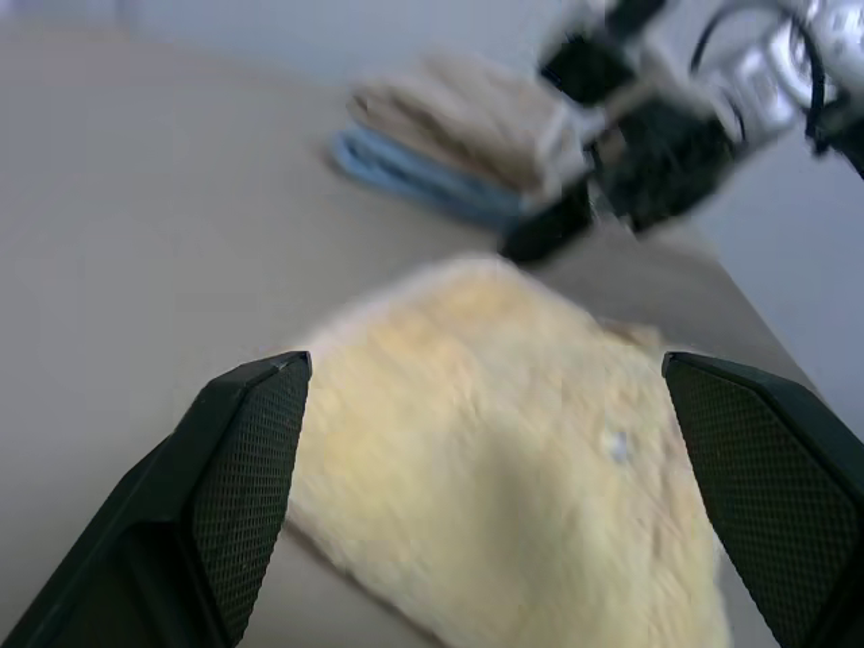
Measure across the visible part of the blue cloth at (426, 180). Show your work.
Physical span: about 3.1 cm
Edges: (418, 200), (435, 161)
Span in the image = sqrt((435 - 418)^2 + (200 - 161)^2) = 43 px
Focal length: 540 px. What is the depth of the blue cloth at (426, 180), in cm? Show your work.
Distance from the camera = focal length * physical span / span in the image = 540 * 3.1 / 43 = 38.9 cm
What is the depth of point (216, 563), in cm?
6.4
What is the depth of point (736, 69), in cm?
28.8
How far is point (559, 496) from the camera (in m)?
0.157
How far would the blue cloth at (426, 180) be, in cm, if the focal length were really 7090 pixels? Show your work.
Distance from the camera = focal length * physical span / span in the image = 7090 * 3.1 / 43 = 511.1 cm
